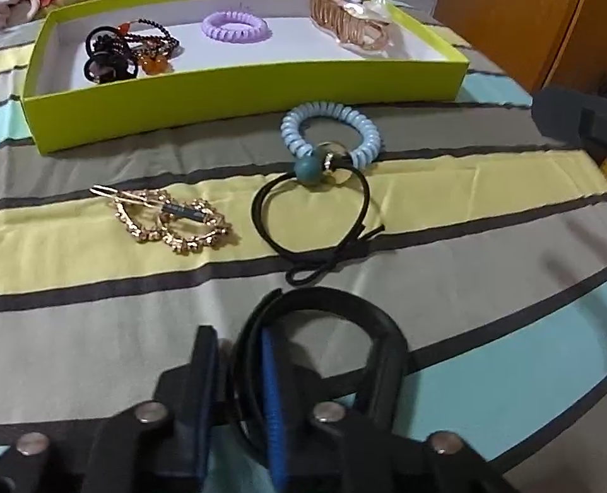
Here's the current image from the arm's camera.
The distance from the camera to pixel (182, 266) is 14.3 cm.
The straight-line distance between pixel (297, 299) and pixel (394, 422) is 5.6 cm.
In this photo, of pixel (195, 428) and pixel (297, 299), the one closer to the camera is pixel (195, 428).
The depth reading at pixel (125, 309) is 12.7 cm.
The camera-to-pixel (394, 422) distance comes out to 12.1 cm.
